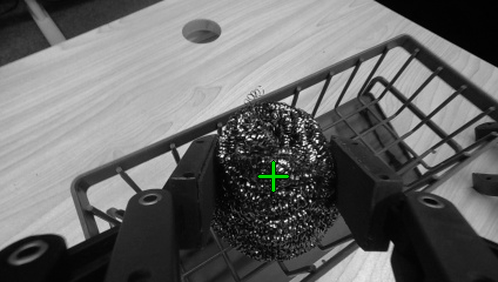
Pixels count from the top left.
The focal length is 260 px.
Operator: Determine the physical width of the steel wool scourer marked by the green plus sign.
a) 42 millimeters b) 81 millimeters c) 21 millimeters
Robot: a
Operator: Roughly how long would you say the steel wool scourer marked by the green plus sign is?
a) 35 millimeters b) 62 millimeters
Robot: b
